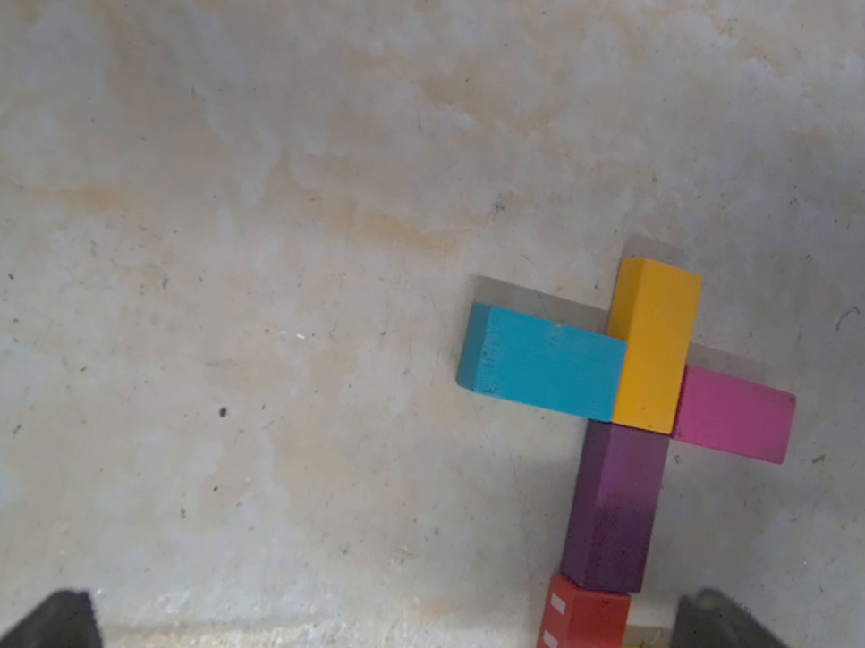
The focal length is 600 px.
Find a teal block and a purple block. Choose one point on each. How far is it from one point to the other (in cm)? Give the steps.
Teal block: pixel (553, 366), depth ≈ 21.7 cm
Purple block: pixel (612, 518), depth ≈ 22.6 cm
Difference across the image ≈ 6.1 cm
Depth difference = 22.6 - 21.7 = 0.9 cm
Straight-line distance = sqrt(difference across the image^2 + depth difference^2) = sqrt(6.1^2 + 0.9^2) = 6.2 cm
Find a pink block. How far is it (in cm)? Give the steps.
Pixel: (732, 414)
Opposite edges: (726, 451), (742, 380)
Span in the image = sqrt((742 - 726)^2 + (451 - 380)^2) = 73 px
Real span ≈ 2.8 cm
Depth = focal length * real span / span in the image = 600 * 2.8 / 73 = 23.0 cm
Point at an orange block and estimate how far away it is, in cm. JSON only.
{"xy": [654, 310], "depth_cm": 23.0}
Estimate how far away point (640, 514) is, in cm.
23.0
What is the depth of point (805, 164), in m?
0.269
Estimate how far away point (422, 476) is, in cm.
21.8
